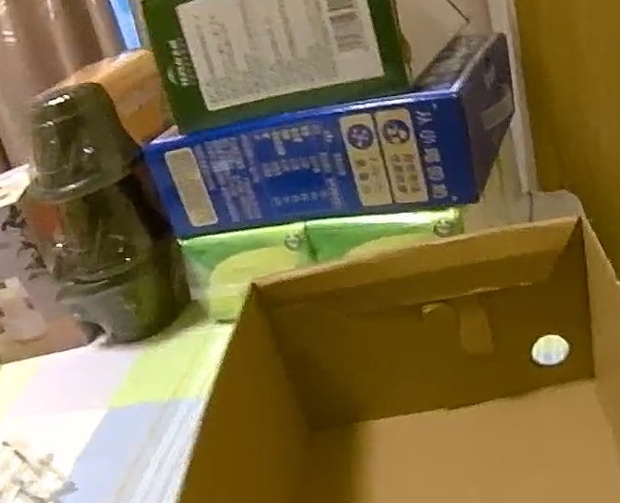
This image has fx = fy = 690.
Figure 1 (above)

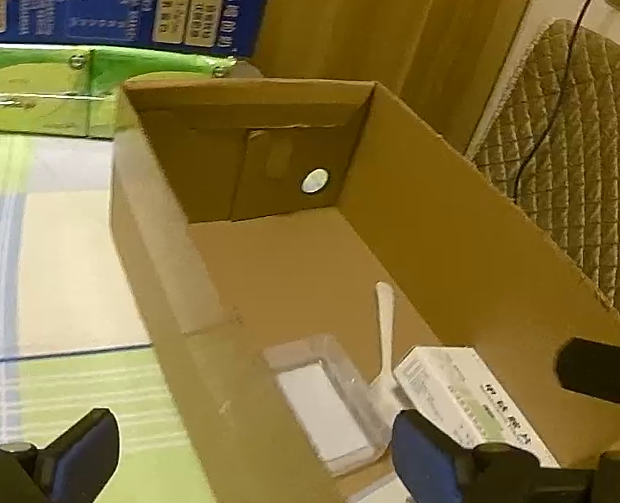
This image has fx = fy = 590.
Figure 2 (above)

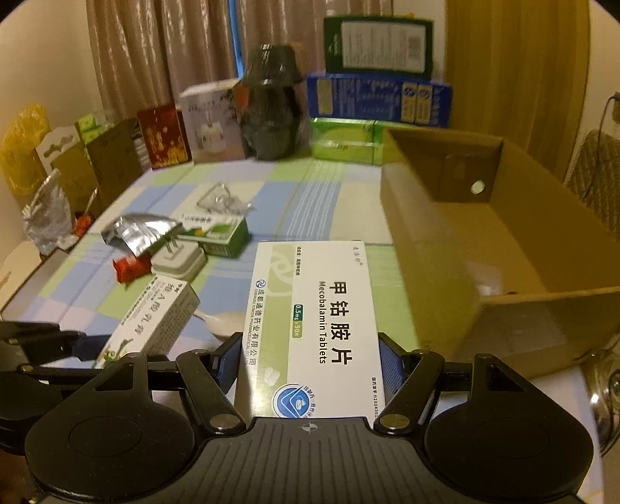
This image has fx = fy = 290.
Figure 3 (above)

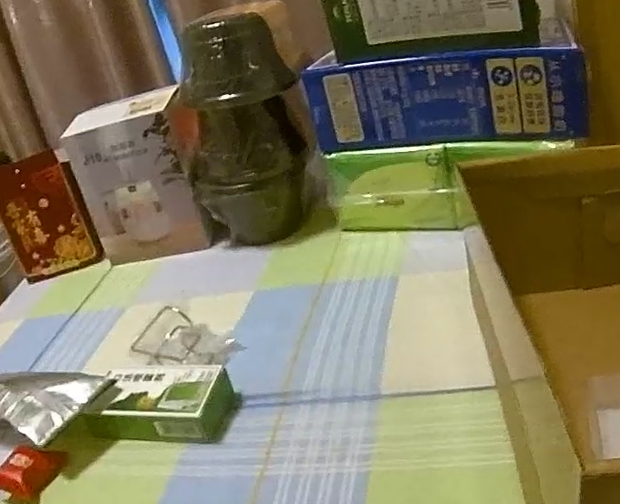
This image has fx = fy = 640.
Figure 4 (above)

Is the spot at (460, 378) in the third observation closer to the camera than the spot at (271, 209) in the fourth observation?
Yep
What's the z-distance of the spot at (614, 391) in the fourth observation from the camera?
About 419 mm
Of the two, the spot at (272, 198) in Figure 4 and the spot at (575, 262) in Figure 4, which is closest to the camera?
The spot at (575, 262) in Figure 4
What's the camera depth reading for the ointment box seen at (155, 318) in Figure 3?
About 193 mm
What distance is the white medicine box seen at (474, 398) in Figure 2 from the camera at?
About 351 mm
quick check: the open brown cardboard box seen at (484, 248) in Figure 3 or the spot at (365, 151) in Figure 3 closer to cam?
The open brown cardboard box seen at (484, 248) in Figure 3
